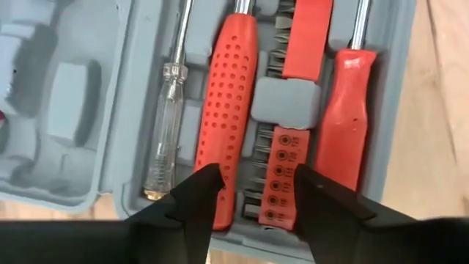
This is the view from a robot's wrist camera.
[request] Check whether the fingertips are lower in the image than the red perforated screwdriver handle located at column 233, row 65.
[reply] yes
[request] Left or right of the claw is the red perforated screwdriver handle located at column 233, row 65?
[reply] left
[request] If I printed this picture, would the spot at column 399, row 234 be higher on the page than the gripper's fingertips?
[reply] no
